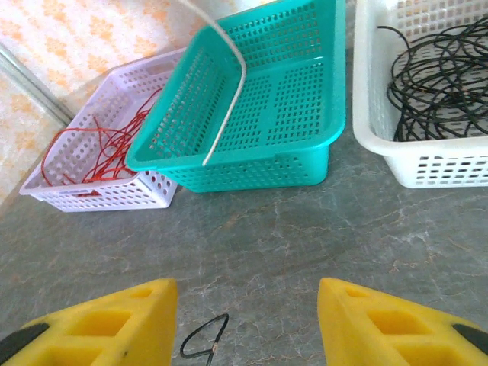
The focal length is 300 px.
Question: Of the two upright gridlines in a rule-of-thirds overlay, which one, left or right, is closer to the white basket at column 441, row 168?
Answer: right

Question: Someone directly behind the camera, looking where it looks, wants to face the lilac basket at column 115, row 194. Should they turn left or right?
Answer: left

